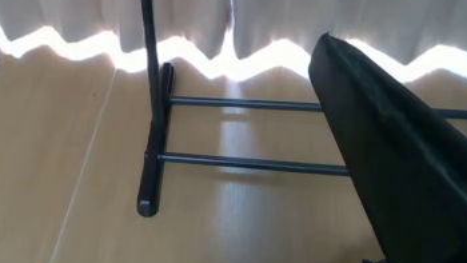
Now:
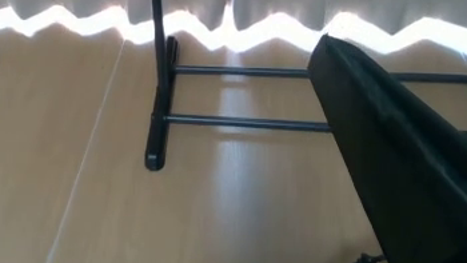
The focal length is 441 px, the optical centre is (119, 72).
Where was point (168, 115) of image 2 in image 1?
[163, 154]
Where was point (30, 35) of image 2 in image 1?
[18, 56]
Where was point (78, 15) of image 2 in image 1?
[67, 38]
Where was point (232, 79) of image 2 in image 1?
[233, 111]
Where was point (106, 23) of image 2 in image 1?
[96, 48]
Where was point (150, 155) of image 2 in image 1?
[142, 200]
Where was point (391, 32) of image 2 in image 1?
[404, 62]
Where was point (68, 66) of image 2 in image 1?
[57, 93]
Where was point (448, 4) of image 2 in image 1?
[465, 32]
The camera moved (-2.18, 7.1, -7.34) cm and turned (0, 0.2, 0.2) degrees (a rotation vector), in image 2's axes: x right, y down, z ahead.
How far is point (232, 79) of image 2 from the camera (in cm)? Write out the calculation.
Same point in image 1: (233, 111)
Lens distortion: small
Without the rotation = (233, 111) rotated by (0, -0.2, -0.2) degrees = (231, 111)
Disparity in y = 111 − 79 = 32 px
Pixels from centre = 111 − 72 = 39 px
Depth = (focal length × move down − pixels from centre × move ahead) / disparity = (441 × 7.1 − 39 × (-7.34)) / 32 = (3131.1 − (-286.26)) / 32 = 3417.36 / 32 = 106.8 cm
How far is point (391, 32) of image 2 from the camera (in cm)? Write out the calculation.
Same point in image 1: (404, 62)
Lens distortion: small
Without the rotation = (404, 62) rotated by (0, -0.2, -0.2) degrees = (402, 61)
Disparity in y = 61 − 32 = 29 px
Pixels from centre = 61 − 72 = -11 px
Depth = (focal length × move down − pixels from centre × move ahead) / disparity = (441 × 7.1 − (-11) × (-7.34)) / 29 = (3131.1 − 80.74) / 29 = 3050.36 / 29 = 105.2 cm
